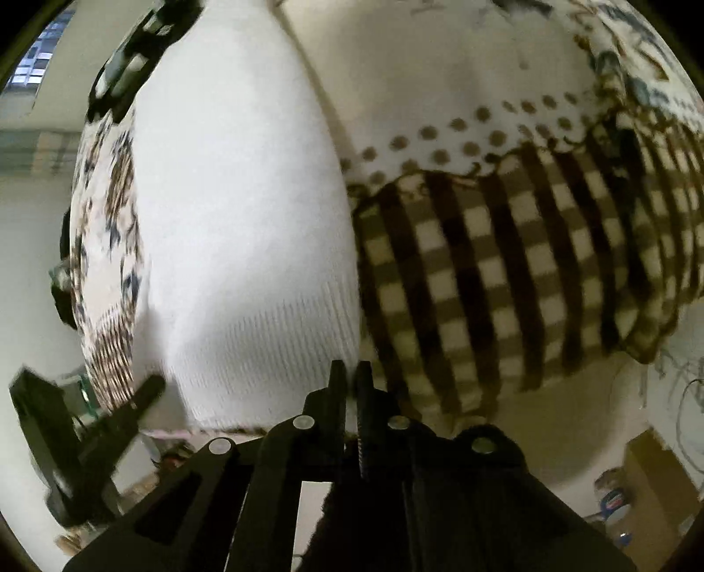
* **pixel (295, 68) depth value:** 18 cm
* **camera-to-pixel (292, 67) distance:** 18 cm
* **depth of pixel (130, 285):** 36 cm
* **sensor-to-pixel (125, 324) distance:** 39 cm
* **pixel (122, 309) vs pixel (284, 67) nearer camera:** pixel (284, 67)
